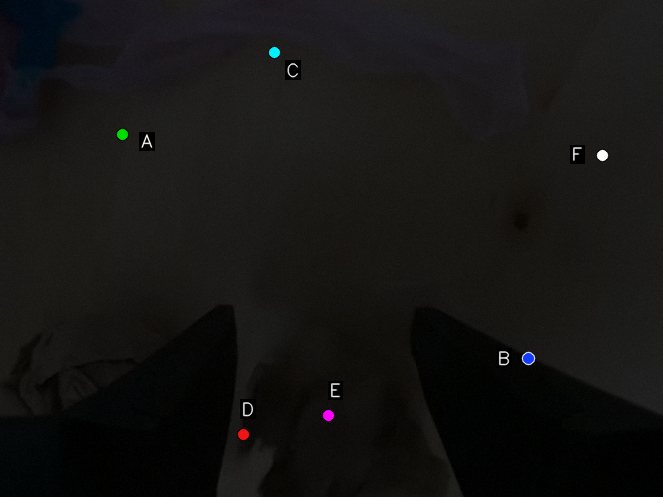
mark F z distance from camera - 9.0 cm
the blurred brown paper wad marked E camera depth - 11.5 cm
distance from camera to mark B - 8.0 cm
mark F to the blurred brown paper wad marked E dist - 8.3 cm
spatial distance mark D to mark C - 10.1 cm
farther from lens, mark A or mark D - Mark D
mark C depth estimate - 9.4 cm
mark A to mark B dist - 10.0 cm
